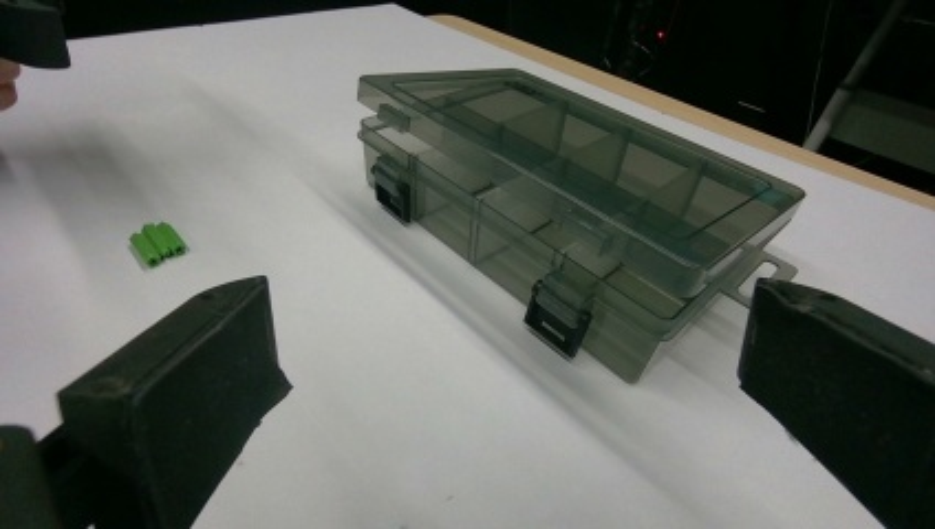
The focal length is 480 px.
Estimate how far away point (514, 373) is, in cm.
19.7
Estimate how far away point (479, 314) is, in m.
0.221
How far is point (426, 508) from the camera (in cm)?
15.5
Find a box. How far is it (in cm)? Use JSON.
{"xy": [611, 221], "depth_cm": 17.0}
